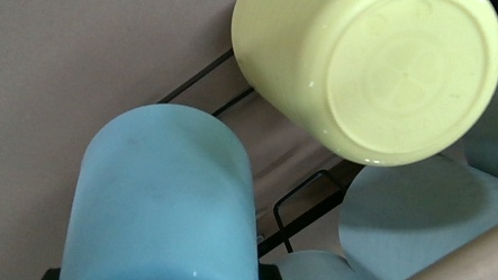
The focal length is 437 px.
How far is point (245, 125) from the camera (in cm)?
29.0
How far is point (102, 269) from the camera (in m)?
0.116
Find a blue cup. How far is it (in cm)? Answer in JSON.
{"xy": [158, 250], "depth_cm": 11.7}
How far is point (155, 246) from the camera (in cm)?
11.8
